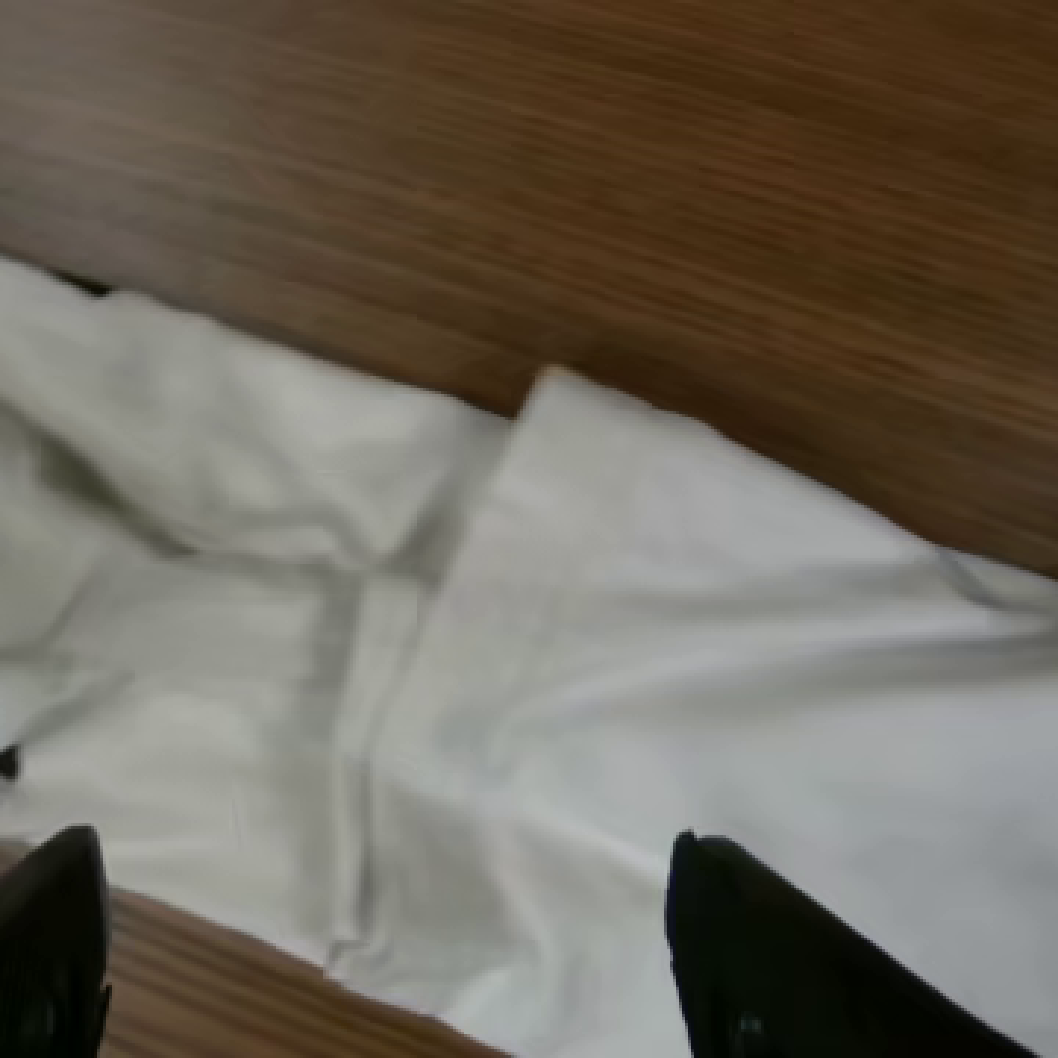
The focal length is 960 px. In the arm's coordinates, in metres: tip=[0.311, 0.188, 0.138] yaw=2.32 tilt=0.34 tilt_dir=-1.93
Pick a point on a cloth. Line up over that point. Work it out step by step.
Cloth: pixel (395, 648)
Going straight down, the gripper lands at: (499, 605)
Offset right in the picture ≈ -0.025 m
Offset up in the picture ≈ -0.012 m
Picture right, in the arm's axes = (cos(yaw), sin(yaw)) = (cos(2.32), sin(2.32)) = (-0.681, 0.732)
Picture up, in the arm's axes = (-sin(yaw), cos(yaw)) = (-0.732, -0.681)
Move = offset right × picture right + offset up × picture up = -0.025 × (-0.681, 0.732) + (-0.012) × (-0.732, -0.681) = (0.026, -0.010) m
Goal = tip + move = (0.311, 0.188) + (0.026, -0.010) = (0.337, 0.178) m
Length of the move = √(0.026² + (-0.010)²) = 0.028 m
Lined up to begin with (within 0.02 m)? 0.028 ≥ 0.02, so no
